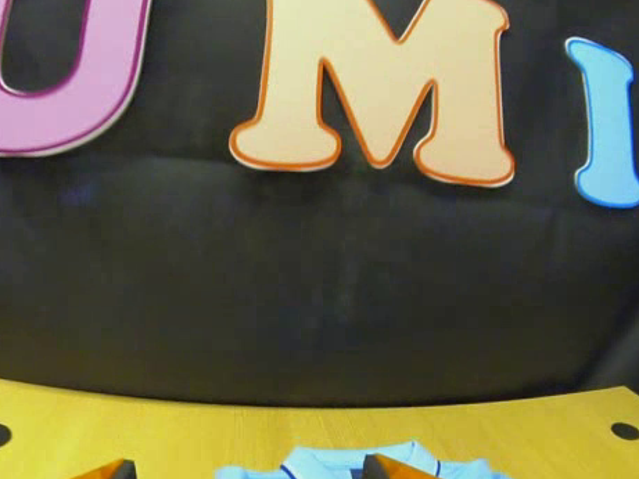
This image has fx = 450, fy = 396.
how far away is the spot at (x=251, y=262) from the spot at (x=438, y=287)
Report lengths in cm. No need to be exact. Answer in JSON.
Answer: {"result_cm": 22}
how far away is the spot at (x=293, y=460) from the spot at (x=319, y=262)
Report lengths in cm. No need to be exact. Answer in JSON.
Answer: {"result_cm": 23}
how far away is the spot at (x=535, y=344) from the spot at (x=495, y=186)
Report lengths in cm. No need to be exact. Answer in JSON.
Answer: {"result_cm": 26}
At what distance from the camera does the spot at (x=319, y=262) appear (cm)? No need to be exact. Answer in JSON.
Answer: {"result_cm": 47}
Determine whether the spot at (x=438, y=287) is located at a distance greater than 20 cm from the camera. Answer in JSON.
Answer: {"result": true}
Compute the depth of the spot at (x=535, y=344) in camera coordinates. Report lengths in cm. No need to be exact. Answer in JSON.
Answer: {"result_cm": 56}
